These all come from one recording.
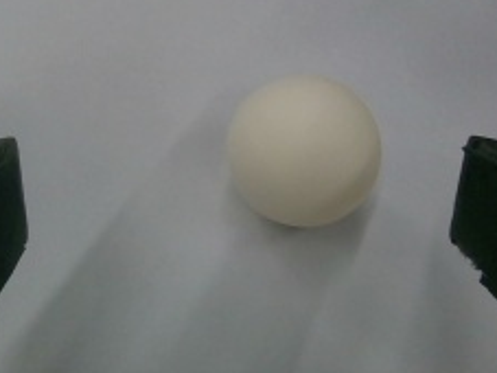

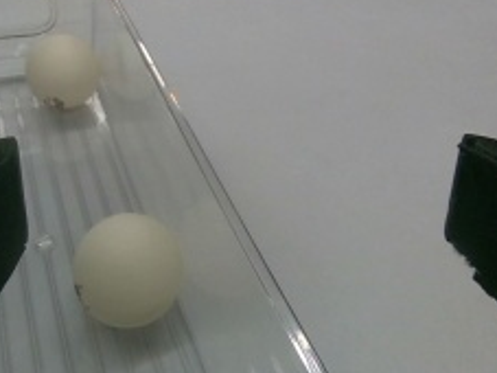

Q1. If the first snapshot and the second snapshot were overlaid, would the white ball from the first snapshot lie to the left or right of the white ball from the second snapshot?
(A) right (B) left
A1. A

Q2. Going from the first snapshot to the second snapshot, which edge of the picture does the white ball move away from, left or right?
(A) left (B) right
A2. B

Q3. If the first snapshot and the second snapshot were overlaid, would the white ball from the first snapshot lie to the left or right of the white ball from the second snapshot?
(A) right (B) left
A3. A

